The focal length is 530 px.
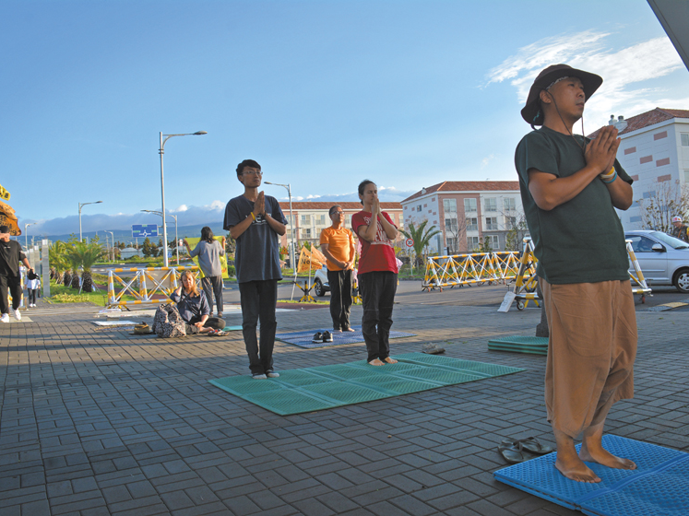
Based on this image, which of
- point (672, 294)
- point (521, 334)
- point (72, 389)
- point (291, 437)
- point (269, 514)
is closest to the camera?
point (269, 514)

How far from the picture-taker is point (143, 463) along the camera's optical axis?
3.07 m

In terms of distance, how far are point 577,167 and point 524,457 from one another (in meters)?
1.57

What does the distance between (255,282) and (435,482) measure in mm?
3265

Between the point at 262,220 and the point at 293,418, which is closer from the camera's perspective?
the point at 293,418

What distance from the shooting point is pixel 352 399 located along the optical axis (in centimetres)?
438

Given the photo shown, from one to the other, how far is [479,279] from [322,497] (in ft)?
75.6

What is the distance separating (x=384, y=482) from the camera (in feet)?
8.72

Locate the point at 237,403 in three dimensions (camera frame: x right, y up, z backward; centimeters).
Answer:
(-89, -121, -443)

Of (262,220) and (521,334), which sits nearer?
(262,220)

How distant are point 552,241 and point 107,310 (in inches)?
537

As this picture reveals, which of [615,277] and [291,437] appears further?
[291,437]

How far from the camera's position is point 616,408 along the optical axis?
3738mm

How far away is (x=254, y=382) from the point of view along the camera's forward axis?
5.17m

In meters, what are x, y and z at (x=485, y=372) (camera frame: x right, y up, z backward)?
(1.39, -1.13, -5.18)

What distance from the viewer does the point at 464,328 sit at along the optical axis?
8936mm

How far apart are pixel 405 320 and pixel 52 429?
7.88 metres

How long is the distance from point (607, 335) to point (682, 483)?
30.1 inches

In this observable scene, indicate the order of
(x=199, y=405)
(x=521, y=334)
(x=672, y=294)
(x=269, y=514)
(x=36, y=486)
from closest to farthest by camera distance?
(x=269, y=514)
(x=36, y=486)
(x=199, y=405)
(x=521, y=334)
(x=672, y=294)

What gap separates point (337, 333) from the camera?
28.9 feet

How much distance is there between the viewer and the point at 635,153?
47501mm

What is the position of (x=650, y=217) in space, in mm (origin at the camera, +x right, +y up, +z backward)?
(21589, 2830, -36924)

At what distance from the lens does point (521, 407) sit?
3889 millimetres
